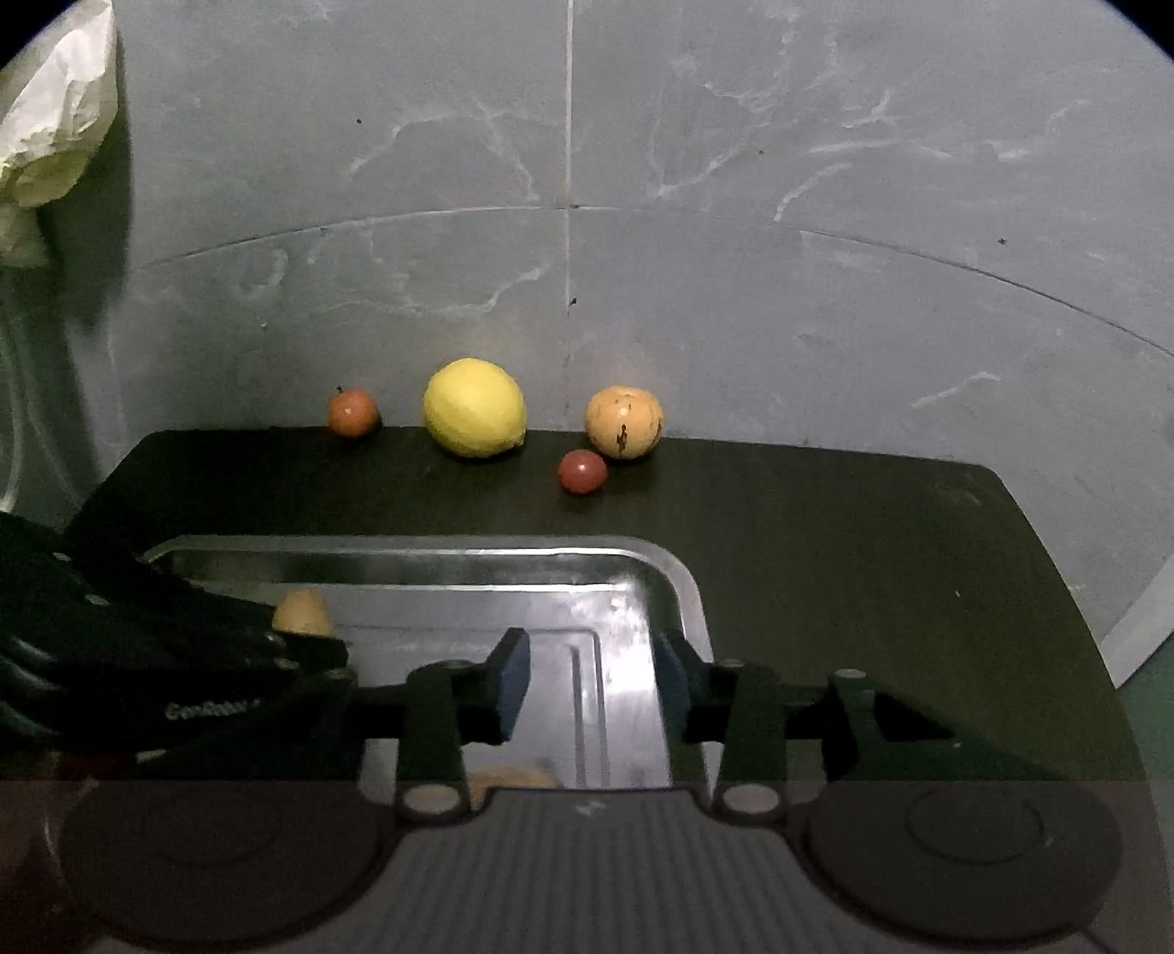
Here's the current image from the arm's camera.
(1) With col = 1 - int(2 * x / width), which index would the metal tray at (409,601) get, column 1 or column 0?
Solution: column 1
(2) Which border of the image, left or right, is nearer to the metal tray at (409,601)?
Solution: left
